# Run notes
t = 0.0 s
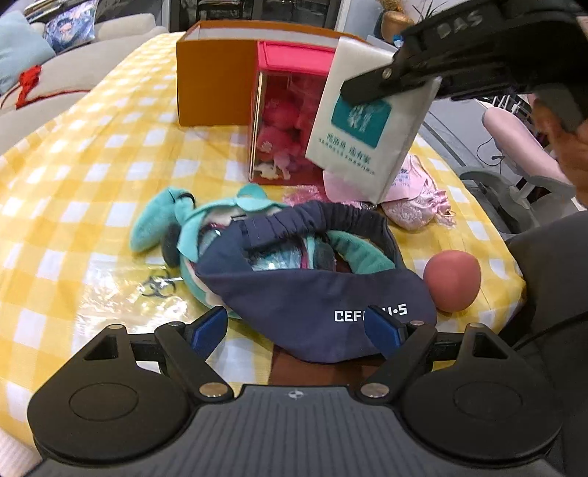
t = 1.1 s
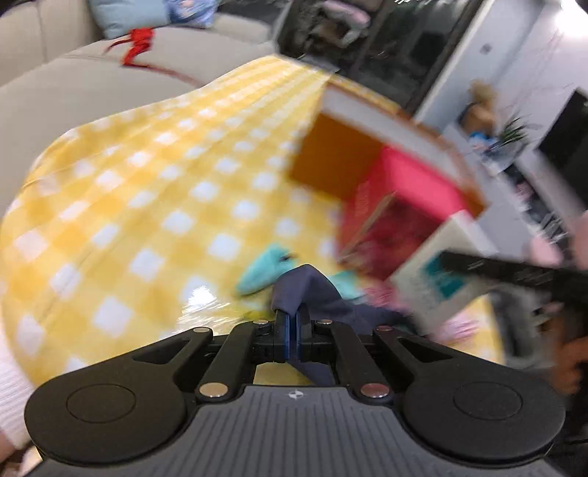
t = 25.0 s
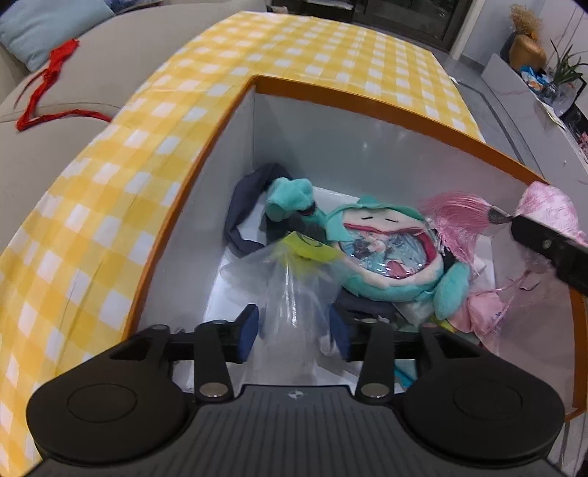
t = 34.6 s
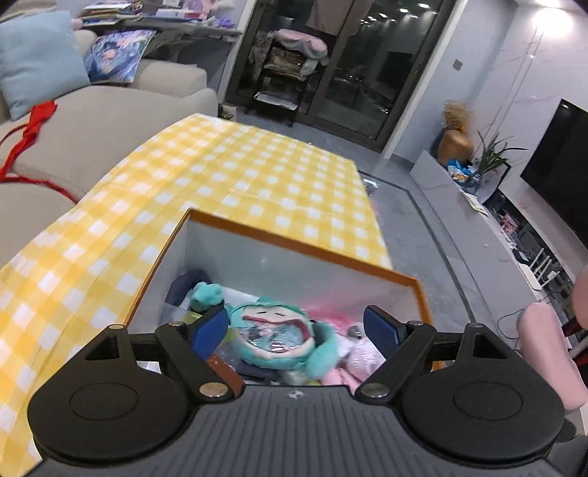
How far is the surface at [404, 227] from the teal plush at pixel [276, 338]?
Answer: 144.0 centimeters
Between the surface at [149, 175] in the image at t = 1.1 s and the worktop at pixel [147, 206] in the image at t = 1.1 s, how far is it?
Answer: 5.2 centimeters
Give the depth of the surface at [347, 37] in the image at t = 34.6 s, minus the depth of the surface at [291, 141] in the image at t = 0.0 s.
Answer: 162.1 centimeters
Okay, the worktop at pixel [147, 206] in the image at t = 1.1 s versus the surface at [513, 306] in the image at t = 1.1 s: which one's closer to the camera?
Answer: the worktop at pixel [147, 206] in the image at t = 1.1 s
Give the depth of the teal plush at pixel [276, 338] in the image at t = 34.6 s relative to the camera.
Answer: 27.4 centimeters
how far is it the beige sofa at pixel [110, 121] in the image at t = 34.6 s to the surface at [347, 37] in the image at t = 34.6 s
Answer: 215.6 centimeters
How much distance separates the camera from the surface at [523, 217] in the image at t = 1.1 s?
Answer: 124.5 centimeters
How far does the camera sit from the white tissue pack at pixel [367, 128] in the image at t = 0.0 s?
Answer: 15.3 centimeters
